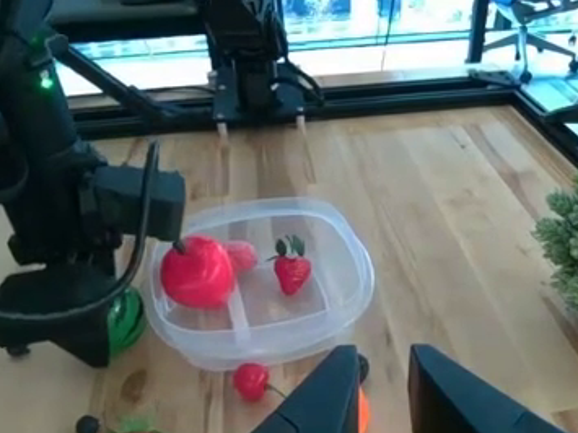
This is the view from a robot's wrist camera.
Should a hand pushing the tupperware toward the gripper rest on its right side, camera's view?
no
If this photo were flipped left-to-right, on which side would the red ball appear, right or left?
right
